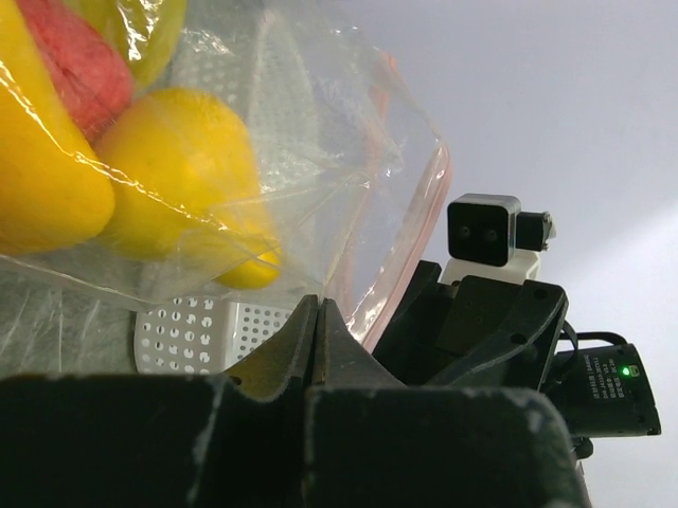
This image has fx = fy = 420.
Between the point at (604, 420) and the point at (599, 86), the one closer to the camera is the point at (604, 420).
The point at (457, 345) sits 236 mm from the camera.
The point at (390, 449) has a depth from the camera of 30 mm.
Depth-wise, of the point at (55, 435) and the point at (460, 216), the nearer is the point at (55, 435).
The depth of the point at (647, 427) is 245 mm.
